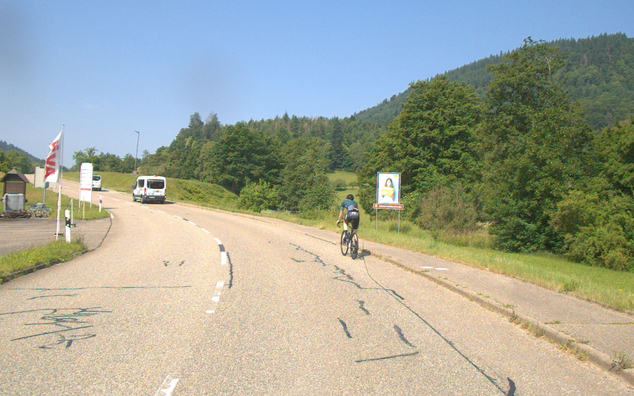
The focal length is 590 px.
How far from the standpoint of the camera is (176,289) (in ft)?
34.3

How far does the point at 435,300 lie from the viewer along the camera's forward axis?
9.33 m

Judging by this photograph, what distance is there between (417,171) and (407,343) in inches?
2708

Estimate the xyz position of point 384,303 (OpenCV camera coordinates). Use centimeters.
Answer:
(103, 154, 903)

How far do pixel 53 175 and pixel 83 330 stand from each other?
3512 cm

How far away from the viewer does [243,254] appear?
1657 cm

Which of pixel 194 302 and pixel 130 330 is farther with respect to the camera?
pixel 194 302

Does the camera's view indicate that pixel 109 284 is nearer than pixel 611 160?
Yes

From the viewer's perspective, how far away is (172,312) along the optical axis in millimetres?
8222

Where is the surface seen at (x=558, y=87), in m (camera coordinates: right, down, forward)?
(20.46, -8.91, 50.18)

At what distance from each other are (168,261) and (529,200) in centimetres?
3811

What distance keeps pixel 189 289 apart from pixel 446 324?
4860 millimetres

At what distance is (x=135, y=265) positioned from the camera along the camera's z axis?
13974 millimetres

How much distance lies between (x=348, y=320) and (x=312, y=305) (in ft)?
3.60

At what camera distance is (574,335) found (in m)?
6.44

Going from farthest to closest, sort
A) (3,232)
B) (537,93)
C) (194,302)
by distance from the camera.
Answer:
(537,93)
(3,232)
(194,302)

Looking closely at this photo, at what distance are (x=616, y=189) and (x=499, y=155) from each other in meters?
15.8

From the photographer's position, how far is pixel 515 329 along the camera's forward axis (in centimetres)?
731

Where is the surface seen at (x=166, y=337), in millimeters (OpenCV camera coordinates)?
(-1723, 1521, 6711)

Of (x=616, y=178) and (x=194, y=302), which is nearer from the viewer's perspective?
(x=194, y=302)

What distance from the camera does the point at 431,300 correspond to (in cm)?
936

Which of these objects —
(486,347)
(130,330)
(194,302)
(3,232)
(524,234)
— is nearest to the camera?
(486,347)

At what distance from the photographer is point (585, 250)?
3718 centimetres
